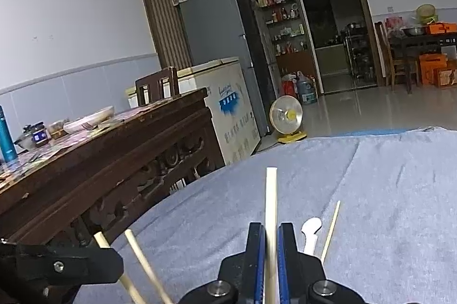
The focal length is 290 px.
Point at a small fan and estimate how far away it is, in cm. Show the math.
Location: (286, 112)
Edges: (271, 123), (302, 114)
Span in the image = √((302 − 271)² + (123 − 114)²) = 32 px
Physical span ≈ 30.6 cm
Distance = focal length × physical span ÷ span in the image = 290 × 30.6 ÷ 32 = 277.3 cm
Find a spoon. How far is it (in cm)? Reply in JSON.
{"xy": [310, 228], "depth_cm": 43.3}
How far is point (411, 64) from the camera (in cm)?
370.4
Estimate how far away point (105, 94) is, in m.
1.750
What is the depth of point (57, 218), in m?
0.414
